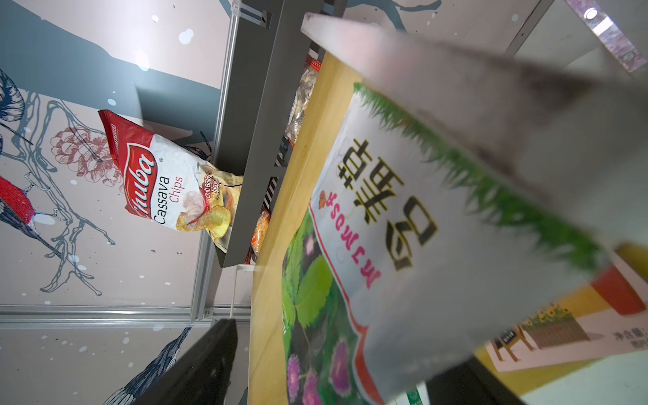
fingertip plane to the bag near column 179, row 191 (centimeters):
25.6
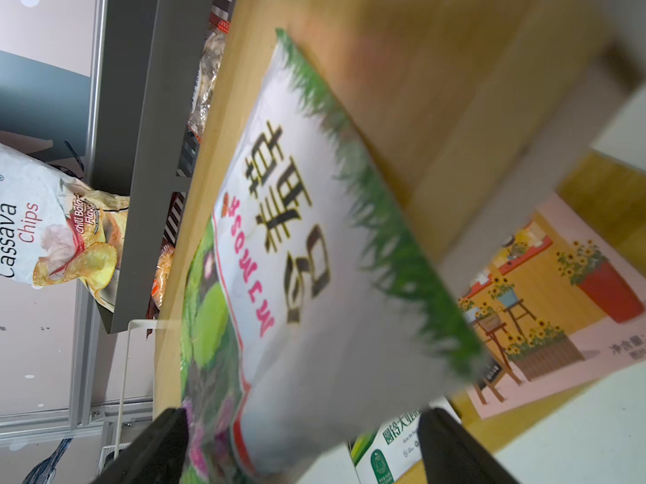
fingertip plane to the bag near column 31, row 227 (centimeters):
22.6
